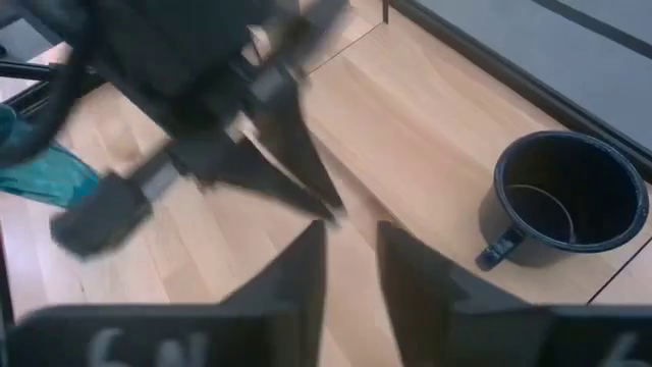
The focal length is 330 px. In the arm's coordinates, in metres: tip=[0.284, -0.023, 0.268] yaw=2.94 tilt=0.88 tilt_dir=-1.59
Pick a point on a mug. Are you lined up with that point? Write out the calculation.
Mug: at (571, 199)
Spot straight below the gripper: (392, 327)
Error right in the image ≈ 0.184 m
Error up in the image ≈ 0.106 m
Image right, in the arm's axes = (cos(yaw), sin(yaw)) = (cos(2.94), sin(2.94)) = (-0.980, 0.200)
Image up, in the arm's axes = (-sin(yaw), cos(yaw)) = (-0.200, -0.980)
Move = error right × image right + error up × image up = 0.184 × (-0.980, 0.200) + 0.106 × (-0.200, -0.980) = (-0.202, -0.067) m
New position = tip + move = (0.284, -0.023) + (-0.202, -0.067) = (0.082, -0.090) m
Distance to move = √((-0.202)² + (-0.067)²) = 0.213 m
Lined up (within 0.02 m)? 0.213 ≥ 0.02, so no
